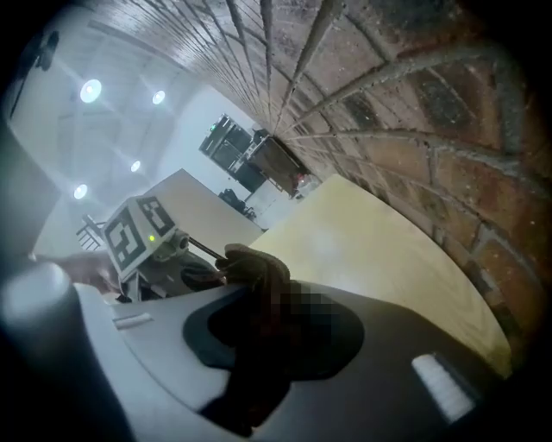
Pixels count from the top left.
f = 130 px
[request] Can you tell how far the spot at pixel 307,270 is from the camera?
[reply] 28.7 centimeters
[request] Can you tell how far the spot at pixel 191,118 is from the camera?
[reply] 358.5 centimeters
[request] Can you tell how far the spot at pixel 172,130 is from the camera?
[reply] 357.2 centimeters
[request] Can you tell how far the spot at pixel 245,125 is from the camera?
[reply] 406.4 centimeters
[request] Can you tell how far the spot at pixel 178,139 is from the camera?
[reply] 379.1 centimeters
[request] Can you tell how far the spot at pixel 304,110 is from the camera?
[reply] 24.2 centimeters
